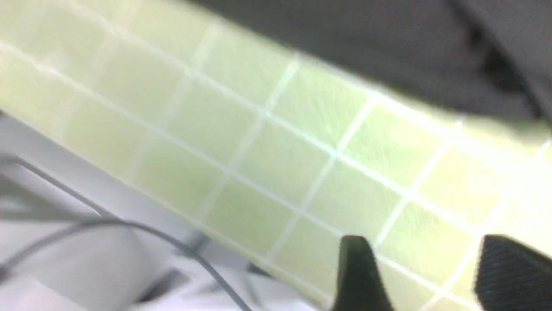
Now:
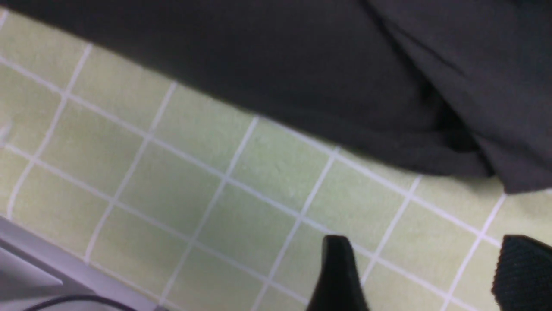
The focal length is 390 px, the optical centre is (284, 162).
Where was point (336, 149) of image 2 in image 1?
[378, 87]
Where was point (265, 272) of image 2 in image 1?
[300, 205]
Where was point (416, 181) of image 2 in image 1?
[459, 123]
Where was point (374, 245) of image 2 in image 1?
[408, 184]
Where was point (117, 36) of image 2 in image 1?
out of view
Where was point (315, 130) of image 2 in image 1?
[357, 66]
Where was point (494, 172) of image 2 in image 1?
[541, 114]
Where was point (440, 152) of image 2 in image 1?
[486, 93]
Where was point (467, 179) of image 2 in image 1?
[512, 122]
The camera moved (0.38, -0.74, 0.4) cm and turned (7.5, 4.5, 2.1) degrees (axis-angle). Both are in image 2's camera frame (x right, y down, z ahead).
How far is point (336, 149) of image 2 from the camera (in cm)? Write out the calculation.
Match in image 1: (378, 87)
Lens distortion: small
With the camera's turn undone = (378, 87) rotated by (-7.5, -4.5, -2.1) degrees = (343, 137)
Parallax in y = 137 − 149 = -12 px
Pixels from centre = 137 − 162 = -25 px
Depth = (focal length × move down − pixels from centre × move ahead) ÷ parallax = (390 × (-0.74) − (-25) × 0.4) ÷ (-12) = (-288.6 − (-10)) ÷ (-12) = -278.6 ÷ (-12) = 23.2 cm
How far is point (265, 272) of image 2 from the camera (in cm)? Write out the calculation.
Match in image 1: (300, 205)
Lens distortion: small
With the camera's turn undone = (300, 205) rotated by (-7.5, -4.5, -2.1) degrees = (272, 258)
Parallax in y = 258 − 272 = -14 px
Pixels from centre = 258 − 162 = 96 px
Depth = (focal length × move down − pixels from centre × move ahead) ÷ parallax = (390 × (-0.74) − 96 × 0.4) ÷ (-14) = (-288.6 − 38.4) ÷ (-14) = -327 ÷ (-14) = 23.4 cm
